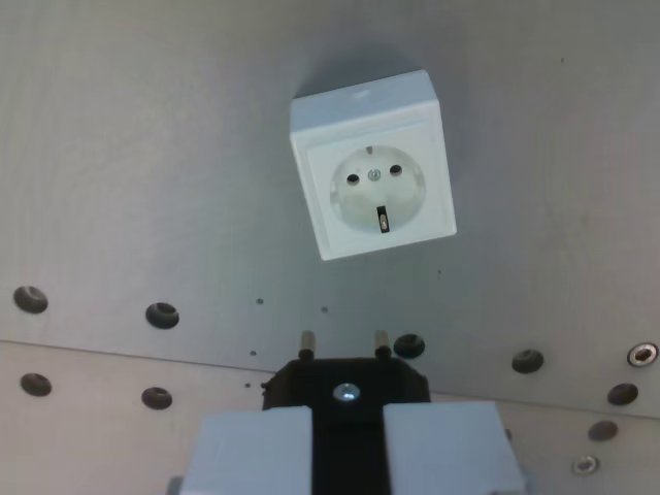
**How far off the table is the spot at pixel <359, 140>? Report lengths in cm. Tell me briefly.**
Measured up from the table, the spot at pixel <359, 140> is at 5.1 cm.

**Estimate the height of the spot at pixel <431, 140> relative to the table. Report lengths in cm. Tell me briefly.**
Measured up from the table, the spot at pixel <431, 140> is at 5.0 cm.

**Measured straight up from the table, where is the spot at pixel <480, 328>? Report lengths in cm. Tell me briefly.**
Relative to the table, the height of the spot at pixel <480, 328> is 0.0 cm.

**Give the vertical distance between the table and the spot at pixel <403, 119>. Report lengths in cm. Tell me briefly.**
Measured up from the table, the spot at pixel <403, 119> is at 4.6 cm.

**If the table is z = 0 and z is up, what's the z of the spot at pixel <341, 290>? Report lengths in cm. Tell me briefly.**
Measured up from the table, the spot at pixel <341, 290> is at 0.0 cm.

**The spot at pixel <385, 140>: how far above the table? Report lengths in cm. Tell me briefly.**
Relative to the table, the height of the spot at pixel <385, 140> is 5.1 cm.

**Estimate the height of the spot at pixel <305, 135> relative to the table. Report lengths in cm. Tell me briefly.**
Relative to the table, the height of the spot at pixel <305, 135> is 4.8 cm.

